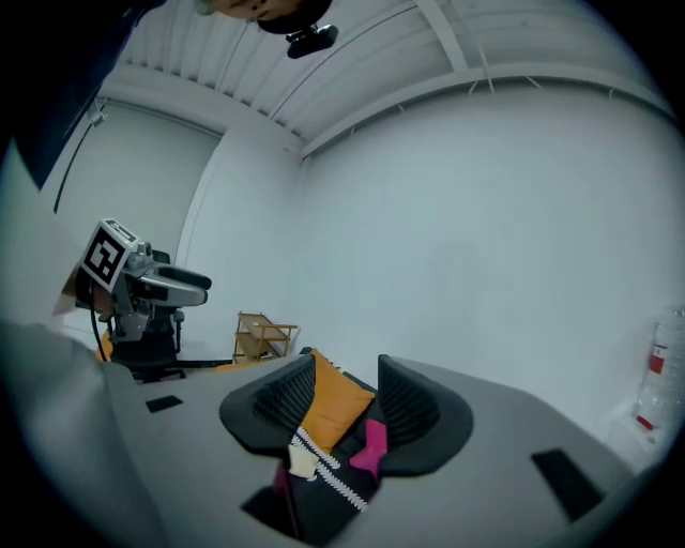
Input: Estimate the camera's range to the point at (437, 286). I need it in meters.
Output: around 0.725 meters
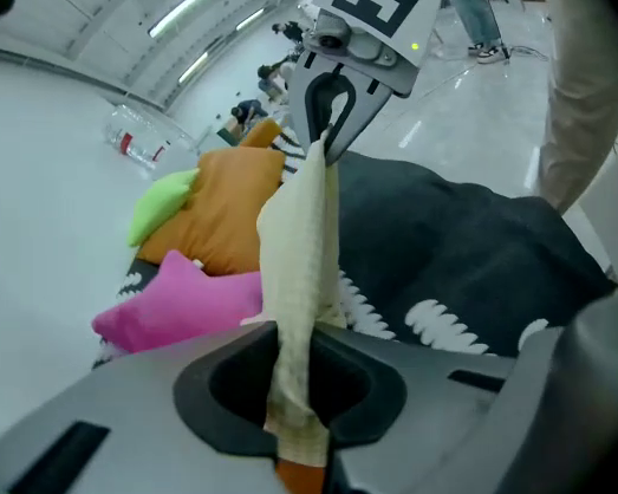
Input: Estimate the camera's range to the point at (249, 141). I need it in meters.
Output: around 0.664 meters
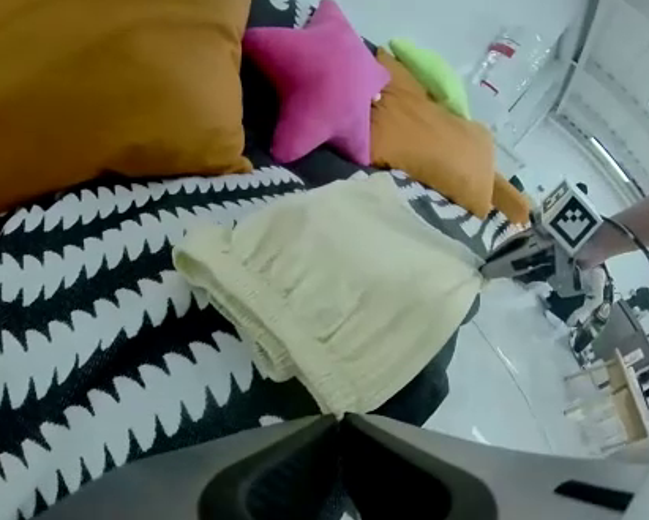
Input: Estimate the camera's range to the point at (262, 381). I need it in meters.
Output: around 0.148 meters
